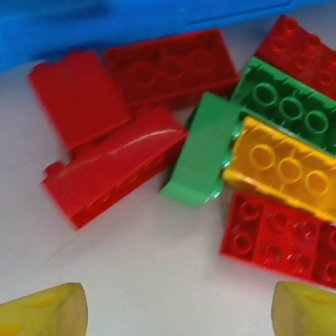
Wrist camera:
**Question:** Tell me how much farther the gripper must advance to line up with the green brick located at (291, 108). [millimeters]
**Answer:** about 114 mm

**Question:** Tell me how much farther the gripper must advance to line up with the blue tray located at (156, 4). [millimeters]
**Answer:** about 96 mm

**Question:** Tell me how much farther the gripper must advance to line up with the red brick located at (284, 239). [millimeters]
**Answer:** about 66 mm

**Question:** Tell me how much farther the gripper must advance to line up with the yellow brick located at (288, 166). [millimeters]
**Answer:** about 90 mm

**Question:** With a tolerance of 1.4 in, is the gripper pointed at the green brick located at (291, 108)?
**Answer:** no

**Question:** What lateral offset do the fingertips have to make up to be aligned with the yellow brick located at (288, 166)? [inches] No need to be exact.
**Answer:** right: 2 in

